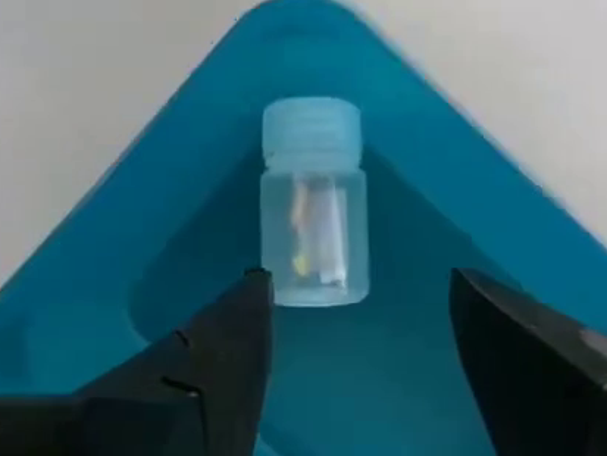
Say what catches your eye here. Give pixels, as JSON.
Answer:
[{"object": "pale cap", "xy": [312, 130]}]

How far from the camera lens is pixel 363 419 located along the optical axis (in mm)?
167

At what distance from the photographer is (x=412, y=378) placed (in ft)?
0.54

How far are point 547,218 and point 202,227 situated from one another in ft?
0.39

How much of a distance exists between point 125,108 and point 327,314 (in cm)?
10.4

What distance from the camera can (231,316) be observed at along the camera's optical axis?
0.08m

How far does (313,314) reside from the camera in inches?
6.66

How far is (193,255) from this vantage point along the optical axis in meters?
0.17

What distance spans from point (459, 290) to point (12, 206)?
0.535 feet

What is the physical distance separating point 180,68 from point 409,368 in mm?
135

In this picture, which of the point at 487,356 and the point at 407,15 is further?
the point at 407,15

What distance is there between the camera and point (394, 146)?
16.4 cm

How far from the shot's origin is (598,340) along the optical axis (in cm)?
6.9

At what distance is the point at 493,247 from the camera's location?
0.530 feet

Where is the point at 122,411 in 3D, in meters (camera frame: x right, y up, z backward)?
(-0.017, -0.017, -0.045)

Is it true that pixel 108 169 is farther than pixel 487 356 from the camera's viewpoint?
Yes

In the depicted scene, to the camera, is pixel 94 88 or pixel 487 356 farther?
pixel 94 88

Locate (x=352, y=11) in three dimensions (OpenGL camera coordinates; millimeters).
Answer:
(17, 77, -167)
